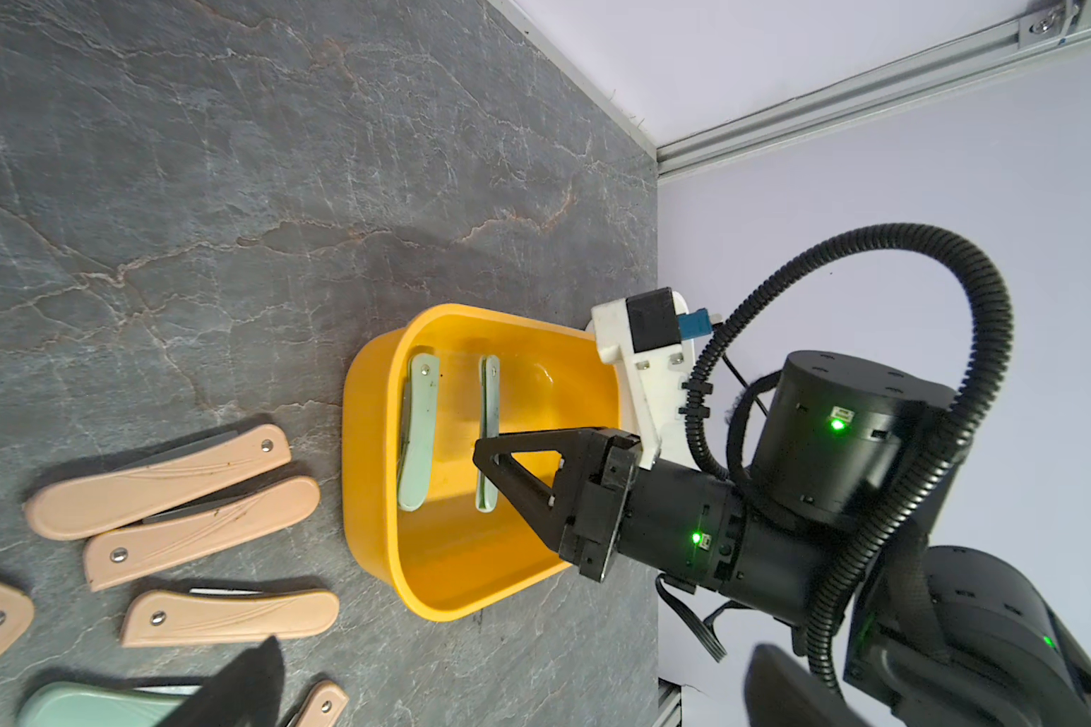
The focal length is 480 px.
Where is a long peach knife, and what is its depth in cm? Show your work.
Pixel: (80, 507)
Edges: (150, 458), (165, 509)
Span in pixels = √((165 − 150)² + (509 − 458)²) = 53 px
Actual span ≈ 2.2 cm
Distance from the camera = focal length × actual span / span in pixels = 480 × 2.2 / 53 = 19.9 cm
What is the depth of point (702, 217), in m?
0.672
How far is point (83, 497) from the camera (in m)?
0.188
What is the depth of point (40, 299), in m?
0.186
